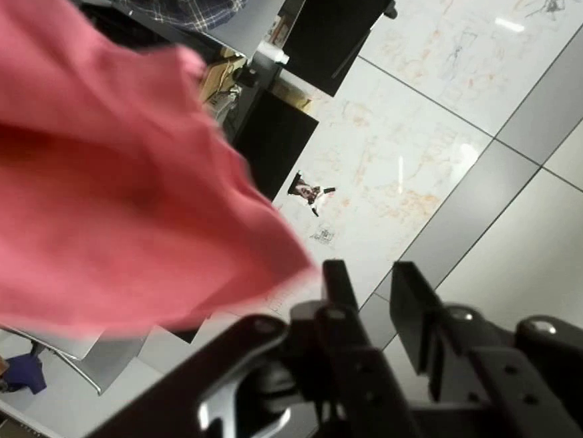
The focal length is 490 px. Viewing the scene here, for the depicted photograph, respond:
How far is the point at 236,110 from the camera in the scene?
9.227 feet

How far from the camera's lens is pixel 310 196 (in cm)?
308.9

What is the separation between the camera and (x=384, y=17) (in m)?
2.610

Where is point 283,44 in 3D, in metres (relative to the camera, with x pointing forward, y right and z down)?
(2.559, -0.042, -0.907)

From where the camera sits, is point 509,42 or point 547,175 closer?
point 509,42

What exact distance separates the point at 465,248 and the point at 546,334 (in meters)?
3.085

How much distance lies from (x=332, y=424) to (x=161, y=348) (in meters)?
3.737

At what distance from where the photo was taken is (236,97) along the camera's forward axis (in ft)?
8.893

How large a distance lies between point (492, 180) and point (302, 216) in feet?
3.767

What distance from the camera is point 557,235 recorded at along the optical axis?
9.407 ft

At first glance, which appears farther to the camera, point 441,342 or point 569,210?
point 569,210

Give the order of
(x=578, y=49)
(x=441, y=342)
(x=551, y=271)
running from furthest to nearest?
1. (x=551, y=271)
2. (x=578, y=49)
3. (x=441, y=342)

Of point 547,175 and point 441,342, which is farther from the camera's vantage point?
point 547,175

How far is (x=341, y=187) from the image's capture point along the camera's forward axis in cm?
303.0

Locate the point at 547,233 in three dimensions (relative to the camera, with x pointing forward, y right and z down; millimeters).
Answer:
(2876, 1490, 82)

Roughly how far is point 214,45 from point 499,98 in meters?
1.535

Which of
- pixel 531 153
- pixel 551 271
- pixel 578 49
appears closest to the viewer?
pixel 578 49

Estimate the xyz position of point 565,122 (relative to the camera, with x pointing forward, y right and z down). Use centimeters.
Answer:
(264.0, 145.8, -51.6)

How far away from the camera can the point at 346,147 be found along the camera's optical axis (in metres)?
2.925

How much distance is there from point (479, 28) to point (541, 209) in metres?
1.078

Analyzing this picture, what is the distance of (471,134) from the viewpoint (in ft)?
9.079

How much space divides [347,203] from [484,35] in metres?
1.185

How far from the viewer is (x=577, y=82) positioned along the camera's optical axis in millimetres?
2558
